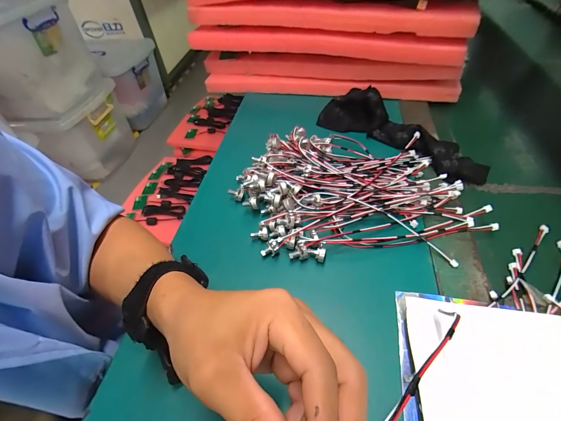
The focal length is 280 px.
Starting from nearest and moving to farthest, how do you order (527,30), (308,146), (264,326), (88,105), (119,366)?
(264,326) < (119,366) < (308,146) < (527,30) < (88,105)

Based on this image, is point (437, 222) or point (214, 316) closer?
point (214, 316)

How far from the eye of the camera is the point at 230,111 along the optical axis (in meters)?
1.307

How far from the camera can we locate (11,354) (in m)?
0.179

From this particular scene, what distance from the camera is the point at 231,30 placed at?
0.542 meters

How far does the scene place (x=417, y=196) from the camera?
34.5cm

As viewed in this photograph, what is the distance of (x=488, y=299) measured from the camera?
0.271m

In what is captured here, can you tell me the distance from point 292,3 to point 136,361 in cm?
55.0

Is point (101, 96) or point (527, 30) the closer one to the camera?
point (527, 30)

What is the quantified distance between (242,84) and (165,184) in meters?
0.579

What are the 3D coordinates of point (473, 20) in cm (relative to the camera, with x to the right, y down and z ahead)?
(27.0, -26.6, 39.8)

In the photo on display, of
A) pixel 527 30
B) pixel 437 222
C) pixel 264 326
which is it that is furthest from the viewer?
pixel 527 30

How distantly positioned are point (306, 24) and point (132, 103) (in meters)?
1.642

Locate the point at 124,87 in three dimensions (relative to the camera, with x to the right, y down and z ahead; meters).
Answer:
(-0.943, -0.739, 1.712)

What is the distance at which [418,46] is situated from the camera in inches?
17.76

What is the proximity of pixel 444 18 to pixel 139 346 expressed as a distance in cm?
57.7

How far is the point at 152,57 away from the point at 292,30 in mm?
1734

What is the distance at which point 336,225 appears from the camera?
0.327 metres

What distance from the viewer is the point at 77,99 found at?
1.292 metres

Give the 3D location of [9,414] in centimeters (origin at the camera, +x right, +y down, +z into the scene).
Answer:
(-19.9, 15.0, 20.8)

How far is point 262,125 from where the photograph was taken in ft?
1.885

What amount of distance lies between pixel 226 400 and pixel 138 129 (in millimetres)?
2071

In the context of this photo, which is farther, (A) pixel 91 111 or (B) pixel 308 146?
(A) pixel 91 111
